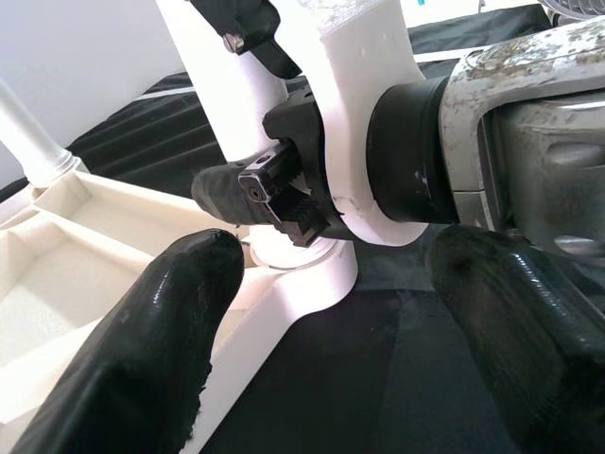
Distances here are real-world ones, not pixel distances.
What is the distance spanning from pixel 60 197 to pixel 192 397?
1.161 feet

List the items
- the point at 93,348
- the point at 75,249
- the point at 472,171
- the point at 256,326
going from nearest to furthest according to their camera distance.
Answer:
the point at 93,348, the point at 472,171, the point at 256,326, the point at 75,249

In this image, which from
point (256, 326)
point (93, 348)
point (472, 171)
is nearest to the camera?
point (93, 348)

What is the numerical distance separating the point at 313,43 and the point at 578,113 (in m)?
0.06

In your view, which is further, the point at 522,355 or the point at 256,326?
the point at 256,326

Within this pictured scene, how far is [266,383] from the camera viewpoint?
182 mm

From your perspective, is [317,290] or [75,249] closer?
[317,290]

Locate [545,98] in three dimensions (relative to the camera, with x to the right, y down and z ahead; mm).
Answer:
(45, -24, 73)

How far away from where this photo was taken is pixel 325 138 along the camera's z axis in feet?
0.33

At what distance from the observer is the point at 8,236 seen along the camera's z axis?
0.31 metres

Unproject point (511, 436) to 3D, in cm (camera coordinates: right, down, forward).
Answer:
(3.8, 3.9, 7.0)

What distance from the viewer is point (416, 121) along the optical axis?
0.302ft

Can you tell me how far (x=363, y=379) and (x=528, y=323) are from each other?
12.0cm

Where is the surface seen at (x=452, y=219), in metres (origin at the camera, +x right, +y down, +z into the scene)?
(0.037, -0.001, 0.100)

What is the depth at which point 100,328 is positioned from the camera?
62 mm

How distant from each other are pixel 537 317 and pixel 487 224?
0.04 meters

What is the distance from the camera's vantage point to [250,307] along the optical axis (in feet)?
0.58

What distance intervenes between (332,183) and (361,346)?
4.16 inches

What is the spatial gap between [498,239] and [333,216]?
0.158 feet

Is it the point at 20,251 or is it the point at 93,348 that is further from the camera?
the point at 20,251

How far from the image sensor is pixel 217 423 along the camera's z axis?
0.17 m

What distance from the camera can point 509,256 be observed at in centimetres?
7.0

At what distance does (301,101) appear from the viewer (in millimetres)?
105
